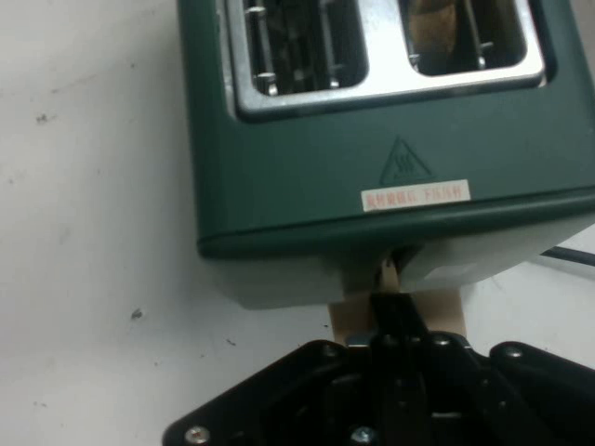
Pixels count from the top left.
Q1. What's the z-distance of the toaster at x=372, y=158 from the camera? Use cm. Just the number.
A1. 16.9

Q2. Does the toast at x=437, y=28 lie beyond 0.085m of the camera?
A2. Yes

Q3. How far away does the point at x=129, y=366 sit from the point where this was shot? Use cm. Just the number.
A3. 30.8

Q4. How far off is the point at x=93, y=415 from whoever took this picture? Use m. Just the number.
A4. 0.302

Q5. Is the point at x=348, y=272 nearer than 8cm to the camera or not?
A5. No

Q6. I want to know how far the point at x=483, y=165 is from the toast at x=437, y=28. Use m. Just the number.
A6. 0.056

